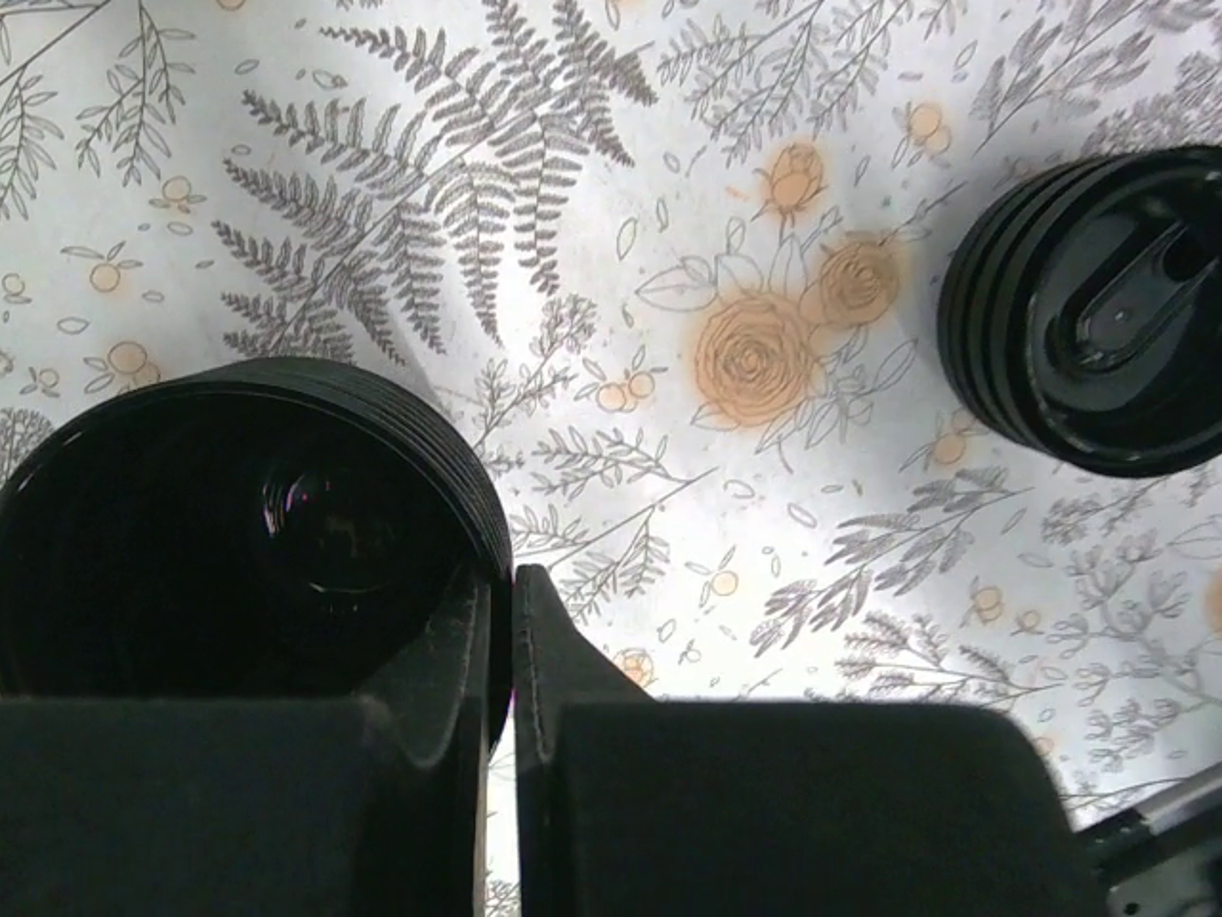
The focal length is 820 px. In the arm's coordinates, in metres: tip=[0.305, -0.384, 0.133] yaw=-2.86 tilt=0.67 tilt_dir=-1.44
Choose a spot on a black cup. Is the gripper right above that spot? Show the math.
Black cup: pixel (1133, 310)
Where the gripper would land: (470, 447)
Gap right in the picture: about 0.190 m
Gap up in the picture: about 0.046 m
Picture right, in the arm's axes = (cos(yaw), sin(yaw)) = (cos(-2.86), sin(-2.86)) = (-0.961, -0.278)
Picture up, in the arm's axes = (-sin(yaw), cos(yaw)) = (0.278, -0.961)
Move = gap right * picture right + gap up * picture up = 0.190 * (-0.961, -0.278) + 0.046 * (0.278, -0.961) = (-0.170, -0.097) m
Goal = tip + move = (0.305, -0.384) + (-0.170, -0.097) = (0.135, -0.481) m
Length of the move = sqrt((-0.170)^2 + (-0.097)^2) = 0.196 m
Lined up (within 0.02 m)? 0.196 >= 0.02, so no
